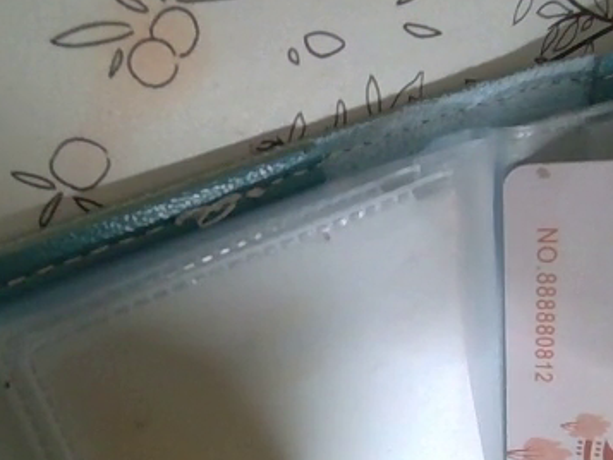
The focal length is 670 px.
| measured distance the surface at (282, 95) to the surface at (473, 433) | 62 millimeters |
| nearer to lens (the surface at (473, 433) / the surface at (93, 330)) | the surface at (93, 330) |
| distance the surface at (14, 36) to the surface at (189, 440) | 49 millimeters |
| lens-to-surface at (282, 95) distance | 79 millimeters |
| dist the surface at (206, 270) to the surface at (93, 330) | 14 millimeters |
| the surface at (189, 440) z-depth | 81 millimeters |
